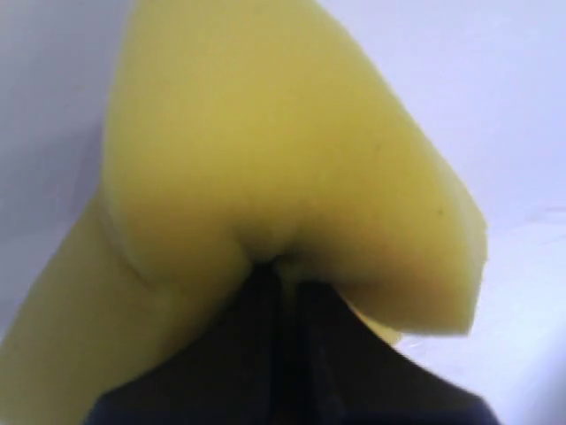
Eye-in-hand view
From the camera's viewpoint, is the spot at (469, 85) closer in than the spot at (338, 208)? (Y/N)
N
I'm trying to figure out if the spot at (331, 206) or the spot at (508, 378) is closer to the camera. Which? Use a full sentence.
Of the spot at (331, 206) and the spot at (508, 378), the shallower in depth is the spot at (331, 206).
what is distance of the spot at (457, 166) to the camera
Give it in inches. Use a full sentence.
From where the picture was taken, the spot at (457, 166) is about 5.6 inches away.
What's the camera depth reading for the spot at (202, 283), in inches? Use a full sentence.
In camera coordinates, the spot at (202, 283) has a depth of 4.7 inches.
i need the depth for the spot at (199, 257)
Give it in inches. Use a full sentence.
Measured from the camera, the spot at (199, 257) is 4.6 inches away.
